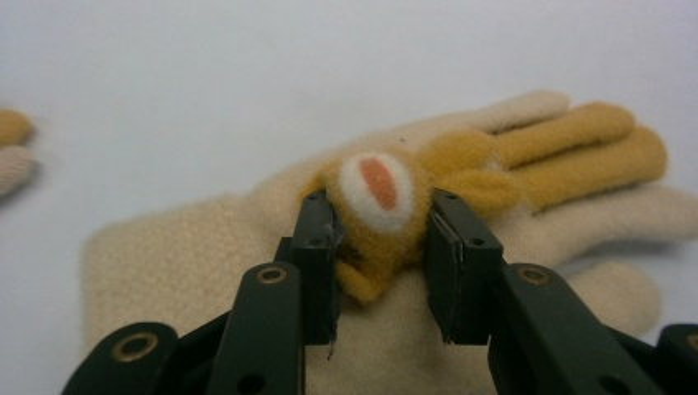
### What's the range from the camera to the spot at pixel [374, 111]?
around 0.164 m

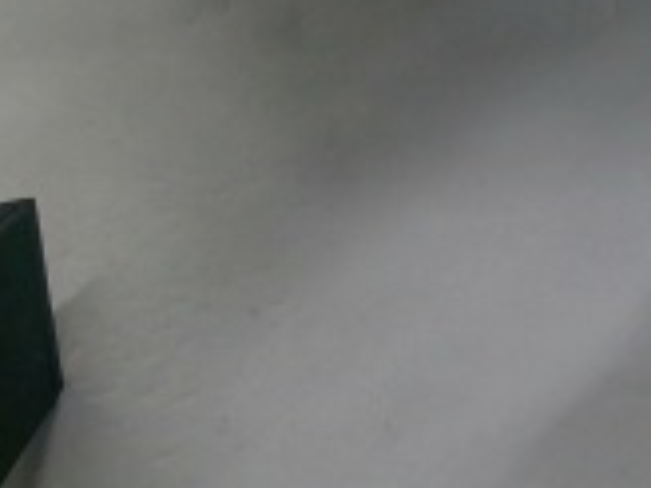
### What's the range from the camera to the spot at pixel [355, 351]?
around 0.099 m

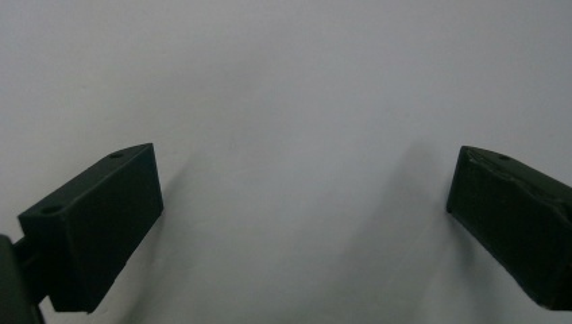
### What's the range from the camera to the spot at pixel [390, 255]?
around 0.094 m

